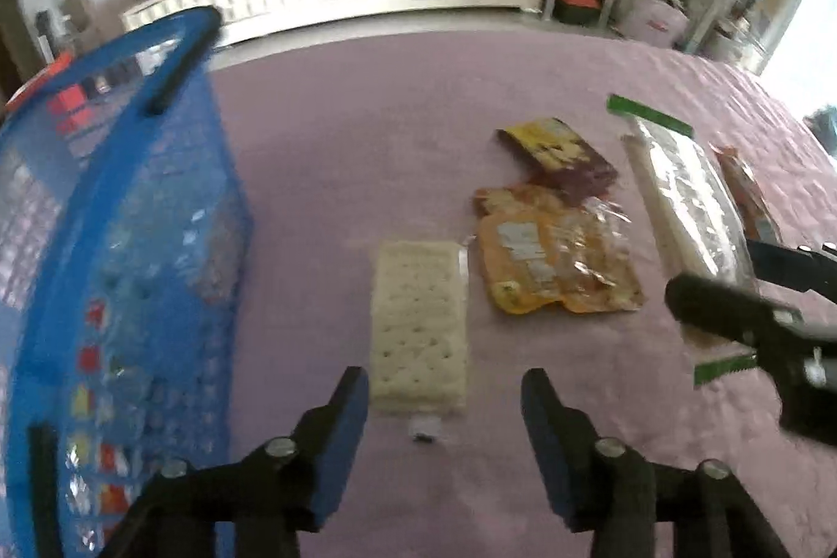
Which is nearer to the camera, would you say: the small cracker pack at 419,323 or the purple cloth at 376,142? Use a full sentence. Of the small cracker pack at 419,323 and the purple cloth at 376,142, the shallower in depth is the small cracker pack.
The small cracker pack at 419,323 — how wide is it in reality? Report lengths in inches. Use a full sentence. A grasp on the small cracker pack at 419,323 requires a jaw opening of about 1.6 in.
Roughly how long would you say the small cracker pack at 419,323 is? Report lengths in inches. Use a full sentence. The real-world length of the small cracker pack at 419,323 comes to approximately 3.6 in.
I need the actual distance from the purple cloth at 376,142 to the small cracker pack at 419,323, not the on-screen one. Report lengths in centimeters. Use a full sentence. From the purple cloth at 376,142 to the small cracker pack at 419,323 it is 13.5 cm.
